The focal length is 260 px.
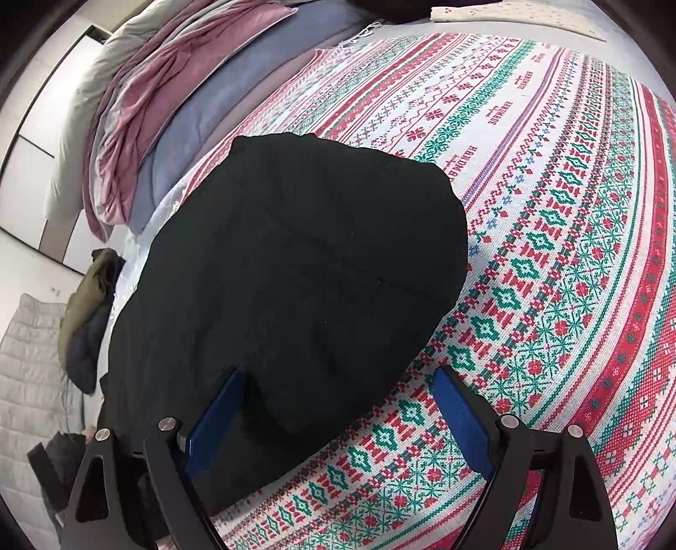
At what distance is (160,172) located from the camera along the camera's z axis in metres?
0.443

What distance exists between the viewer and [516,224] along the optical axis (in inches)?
4.86

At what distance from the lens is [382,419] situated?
12.4 centimetres

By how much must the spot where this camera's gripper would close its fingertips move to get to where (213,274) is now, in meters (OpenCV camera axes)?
(-0.091, -0.051, 0.040)

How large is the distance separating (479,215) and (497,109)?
11.7cm

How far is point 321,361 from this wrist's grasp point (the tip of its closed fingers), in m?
0.014

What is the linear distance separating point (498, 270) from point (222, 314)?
0.166 meters

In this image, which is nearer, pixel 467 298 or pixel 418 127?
pixel 467 298

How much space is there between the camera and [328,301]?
0.130 meters

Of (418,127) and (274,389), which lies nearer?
(274,389)

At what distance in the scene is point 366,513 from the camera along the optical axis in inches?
4.13

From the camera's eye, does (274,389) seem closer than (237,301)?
Yes

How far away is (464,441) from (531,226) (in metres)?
0.121

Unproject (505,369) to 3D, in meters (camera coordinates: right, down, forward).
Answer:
(0.081, 0.037, 0.105)

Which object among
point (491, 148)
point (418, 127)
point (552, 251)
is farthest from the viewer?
point (418, 127)

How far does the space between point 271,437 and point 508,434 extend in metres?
0.109

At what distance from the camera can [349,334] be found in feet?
0.395

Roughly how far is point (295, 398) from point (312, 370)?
0.056 feet

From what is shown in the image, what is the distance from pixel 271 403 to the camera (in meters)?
0.121

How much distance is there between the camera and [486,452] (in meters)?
0.062

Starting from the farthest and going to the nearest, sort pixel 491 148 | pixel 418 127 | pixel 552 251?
pixel 418 127 → pixel 491 148 → pixel 552 251

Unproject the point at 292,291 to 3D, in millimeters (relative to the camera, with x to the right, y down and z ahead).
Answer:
(-26, -1, 140)

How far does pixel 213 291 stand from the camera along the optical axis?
6.47 inches

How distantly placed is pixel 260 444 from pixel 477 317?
0.132 meters

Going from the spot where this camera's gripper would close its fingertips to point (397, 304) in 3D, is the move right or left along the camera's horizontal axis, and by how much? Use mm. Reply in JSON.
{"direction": "right", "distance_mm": 26}

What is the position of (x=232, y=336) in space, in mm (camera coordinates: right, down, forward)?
(-64, 25, 145)

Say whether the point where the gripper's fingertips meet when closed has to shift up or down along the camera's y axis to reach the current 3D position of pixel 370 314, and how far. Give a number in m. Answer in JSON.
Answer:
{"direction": "up", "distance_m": 0.027}
